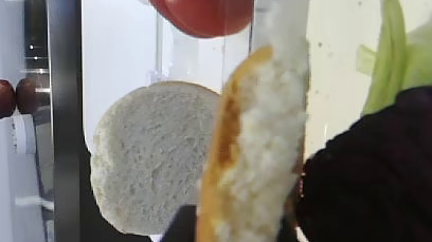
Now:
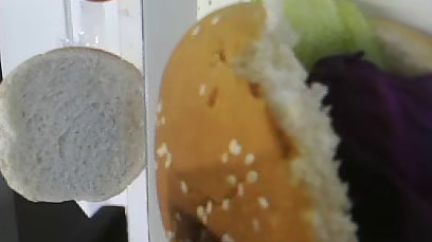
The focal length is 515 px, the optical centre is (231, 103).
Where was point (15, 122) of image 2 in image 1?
[114, 152]
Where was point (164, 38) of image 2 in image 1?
hidden
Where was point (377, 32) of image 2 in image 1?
out of view
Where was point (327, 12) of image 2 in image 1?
out of view
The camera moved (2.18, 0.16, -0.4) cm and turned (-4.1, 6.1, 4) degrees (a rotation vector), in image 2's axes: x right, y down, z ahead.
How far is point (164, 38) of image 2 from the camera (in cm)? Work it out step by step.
In image 1: hidden, so can't triangulate
Depth by eye ~ 24.3 cm
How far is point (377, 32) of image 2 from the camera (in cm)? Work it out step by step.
In image 1: out of view, so can't triangulate
Depth by eye ~ 14.2 cm
